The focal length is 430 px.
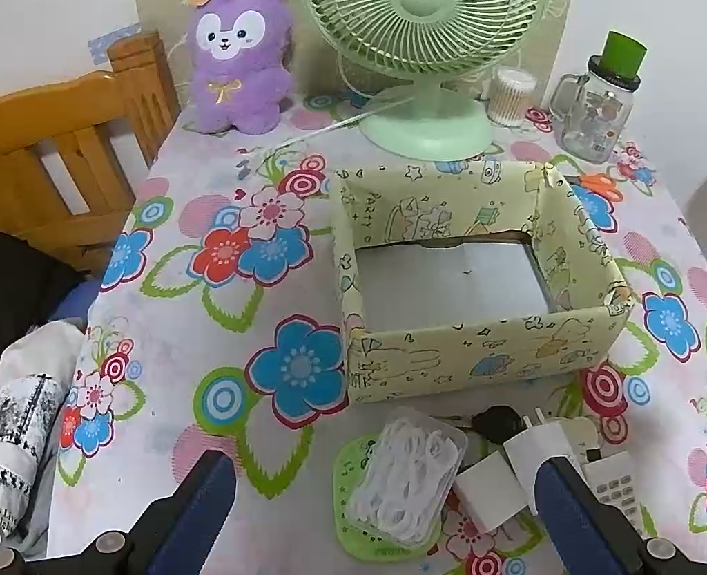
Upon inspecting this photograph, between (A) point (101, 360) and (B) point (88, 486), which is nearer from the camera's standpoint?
(B) point (88, 486)

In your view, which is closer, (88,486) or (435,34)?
(88,486)

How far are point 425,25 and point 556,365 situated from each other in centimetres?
30.4

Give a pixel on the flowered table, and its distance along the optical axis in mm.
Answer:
[268, 556], 242 mm

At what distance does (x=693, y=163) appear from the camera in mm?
632

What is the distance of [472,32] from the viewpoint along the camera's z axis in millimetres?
317

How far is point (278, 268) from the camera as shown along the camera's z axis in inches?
15.22

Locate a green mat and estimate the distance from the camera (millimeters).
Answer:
(371, 539), 246 millimeters

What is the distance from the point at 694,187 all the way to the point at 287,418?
0.928m

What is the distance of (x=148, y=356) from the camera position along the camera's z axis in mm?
334

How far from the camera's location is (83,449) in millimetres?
283

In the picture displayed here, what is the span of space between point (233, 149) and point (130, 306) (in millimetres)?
241

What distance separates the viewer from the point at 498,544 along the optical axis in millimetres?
243

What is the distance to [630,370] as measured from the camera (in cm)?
32.0

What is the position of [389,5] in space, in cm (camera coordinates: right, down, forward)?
(2.6, -24.4, 30.5)

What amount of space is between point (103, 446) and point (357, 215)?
0.937 ft

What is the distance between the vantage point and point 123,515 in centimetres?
25.4

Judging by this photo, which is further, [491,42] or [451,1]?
[491,42]

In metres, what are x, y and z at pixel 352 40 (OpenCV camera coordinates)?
(-0.005, -0.238, 0.358)
